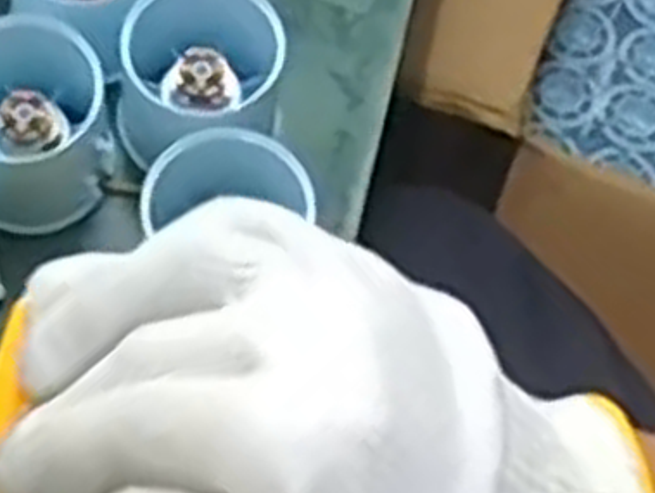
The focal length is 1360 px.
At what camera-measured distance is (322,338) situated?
1.026ft

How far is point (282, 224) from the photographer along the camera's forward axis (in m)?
0.34

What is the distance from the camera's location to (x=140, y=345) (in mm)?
323

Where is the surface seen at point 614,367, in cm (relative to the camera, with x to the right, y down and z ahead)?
(12.6, 5.3, 62.3)

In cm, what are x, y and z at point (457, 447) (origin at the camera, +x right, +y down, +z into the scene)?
(2.9, 4.5, 31.8)

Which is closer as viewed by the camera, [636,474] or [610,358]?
[636,474]

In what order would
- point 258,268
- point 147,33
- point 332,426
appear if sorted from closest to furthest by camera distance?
point 332,426
point 258,268
point 147,33

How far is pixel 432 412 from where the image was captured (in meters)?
0.32

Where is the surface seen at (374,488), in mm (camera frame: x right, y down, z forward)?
(10, 52, 301)

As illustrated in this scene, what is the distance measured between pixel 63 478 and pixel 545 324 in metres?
0.35

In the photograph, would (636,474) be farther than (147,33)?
No

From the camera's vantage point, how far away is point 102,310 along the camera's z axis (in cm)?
33.6

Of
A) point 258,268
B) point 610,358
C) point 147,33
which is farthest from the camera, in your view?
point 610,358

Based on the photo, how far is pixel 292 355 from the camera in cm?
30.9

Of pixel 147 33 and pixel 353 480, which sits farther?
pixel 147 33

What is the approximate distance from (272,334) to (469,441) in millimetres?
52

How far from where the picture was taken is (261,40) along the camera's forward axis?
438 mm

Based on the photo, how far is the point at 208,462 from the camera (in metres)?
0.30

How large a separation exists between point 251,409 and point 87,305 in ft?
0.21

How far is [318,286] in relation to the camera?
0.33 meters

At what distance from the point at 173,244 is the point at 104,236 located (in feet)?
0.36

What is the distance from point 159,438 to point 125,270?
60 mm

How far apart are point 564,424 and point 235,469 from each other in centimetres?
11.1
